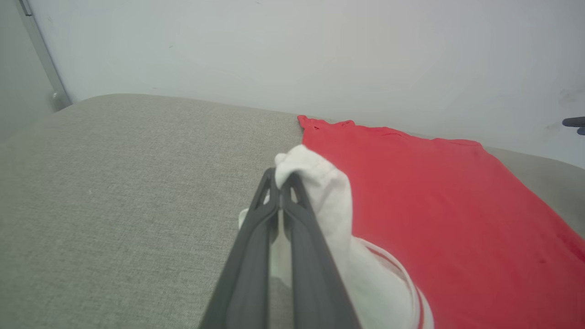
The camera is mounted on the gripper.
the surface at (411,34) depth from viewpoint = 49 cm
nearest pick (the surface at (351,92), the surface at (264,228)) = the surface at (264,228)
camera proximity the surface at (358,95) vs the surface at (211,179) = the surface at (211,179)
estimated depth of the surface at (507,104) = 57 cm
depth reading for the surface at (412,105) = 59 cm
